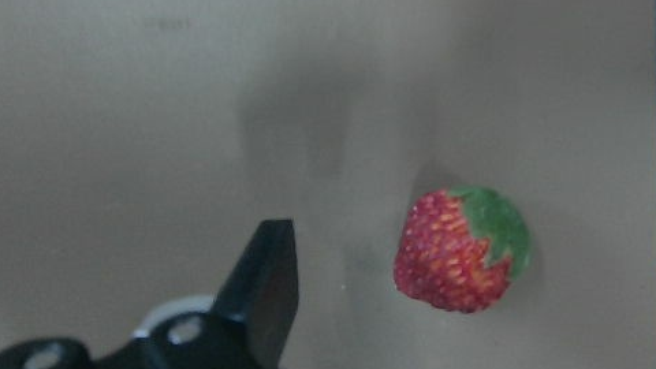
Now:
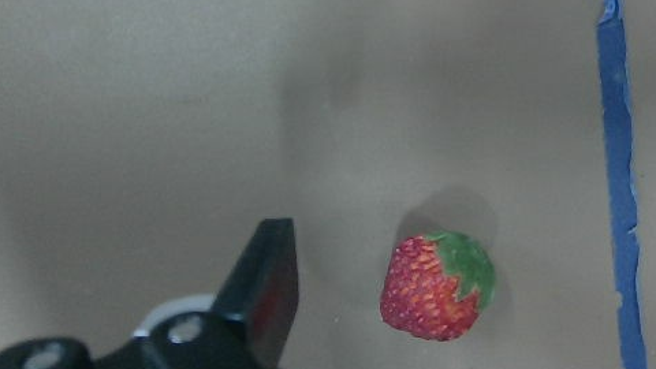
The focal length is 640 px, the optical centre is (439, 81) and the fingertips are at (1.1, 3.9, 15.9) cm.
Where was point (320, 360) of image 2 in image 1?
[324, 332]
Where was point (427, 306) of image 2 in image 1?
[450, 273]
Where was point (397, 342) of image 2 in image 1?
[413, 313]
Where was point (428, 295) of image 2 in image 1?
[452, 260]
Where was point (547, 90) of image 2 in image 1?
[594, 20]
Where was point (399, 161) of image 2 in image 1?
[417, 104]
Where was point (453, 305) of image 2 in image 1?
[481, 272]
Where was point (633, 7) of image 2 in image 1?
out of view
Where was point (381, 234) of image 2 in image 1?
[395, 189]
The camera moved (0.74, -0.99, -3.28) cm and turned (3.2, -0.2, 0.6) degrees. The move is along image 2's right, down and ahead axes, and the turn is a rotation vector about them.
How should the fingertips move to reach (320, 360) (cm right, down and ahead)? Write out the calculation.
Same point in image 1: (324, 332)
Lens distortion: small
Corrected for the turn = (324, 332) rotated by (-3.2, 0.2, -0.6) degrees = (326, 375)
Shift in y = 375 - 360 = 15 px
Pixels from centre = 375 - 81 = 294 px
Depth = (focal length * move down - pixels from centre * move ahead) / shift = (640 * (-0.99) - 294 * (-3.28)) / 15 = (-633.6 - (-964.32)) / 15 = 330.72 / 15 = 22.0 cm
Right of the camera = (x - centre x) * depth / focal length = (320 - 439) * 22.0 / 640 = -4.1 cm
Down from the camera = (y - centre y) * depth / focal length = (360 - 81) * 22.0 / 640 = 9.6 cm
Offset = (right, down, depth) - fingertips = (-4.1, 9.6, 22.0) - (1.1, 3.9, 15.9) = (-5.2, 5.7, 6.1) cm
Between the fingers? no
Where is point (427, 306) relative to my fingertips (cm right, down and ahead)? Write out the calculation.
Same point in image 1: (450, 273)
Lens distortion: small
Corrected for the turn = (450, 273) rotated by (-3.2, 0.2, -0.6) degrees = (455, 313)
Shift in x = 455 - 427 = 28 px
Pixels from centre = 455 - 439 = 16 px
Depth = (focal length * move right - pixels from centre * move ahead) / shift = (640 * 0.74 - 16 * (-3.28)) / 28 = (473.6 - (-52.48)) / 28 = 526.08 / 28 = 18.8 cm
Right of the camera = (x - centre x) * depth / focal length = (427 - 439) * 18.8 / 640 = -0.4 cm
Down from the camera = (y - centre y) * depth / focal length = (306 - 81) * 18.8 / 640 = 6.6 cm
Offset = (right, down, depth) - fingertips = (-0.4, 6.6, 18.8) - (1.1, 3.9, 15.9) = (-1.5, 2.7, 2.9) cm
Between the fingers? no
